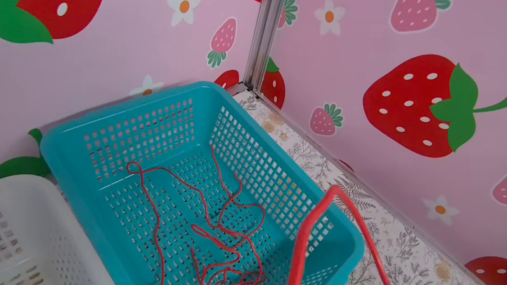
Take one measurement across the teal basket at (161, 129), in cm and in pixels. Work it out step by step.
Physical size ≈ 25.8 cm
Edge pixels: (115, 284), (306, 175)
Size in pixels = √((306 - 115)² + (284 - 175)²) = 220 px
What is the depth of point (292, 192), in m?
0.447
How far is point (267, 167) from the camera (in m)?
0.464
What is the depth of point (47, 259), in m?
0.362
